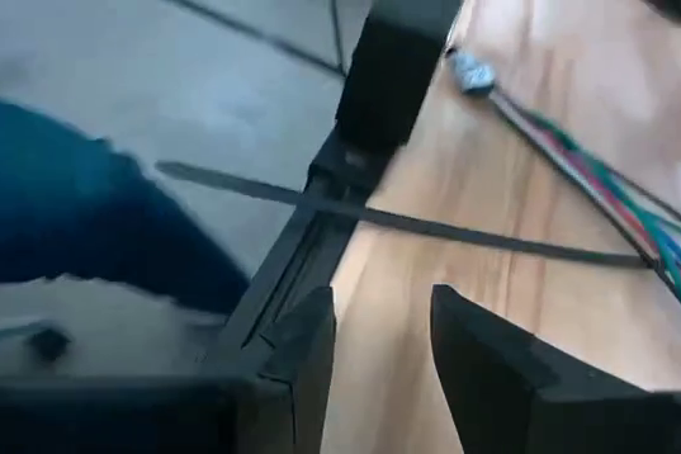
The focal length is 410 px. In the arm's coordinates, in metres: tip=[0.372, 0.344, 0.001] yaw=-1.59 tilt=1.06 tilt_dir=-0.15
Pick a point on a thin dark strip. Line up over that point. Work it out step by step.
Thin dark strip: at (614, 259)
Spot straight below the gripper: (370, 315)
Gap right in the picture ~ 0.099 m
Gap up in the picture ~ 0.035 m
Picture right, in the arm's axes = (cos(yaw), sin(yaw)) = (cos(-1.59), sin(-1.59)) = (-0.019, -1.000)
Picture up, in the arm's axes = (-sin(yaw), cos(yaw)) = (1.000, -0.019)
Move = gap right * picture right + gap up * picture up = 0.099 * (-0.019, -1.000) + 0.035 * (1.000, -0.019) = (0.033, -0.100) m
New position = tip + move = (0.372, 0.344) + (0.033, -0.100) = (0.405, 0.244) m
Length of the move = sqrt(0.033**2 + (-0.100)**2) = 0.105 m
Lined up to begin with (within 0.02 m)? 0.105 >= 0.02, so no
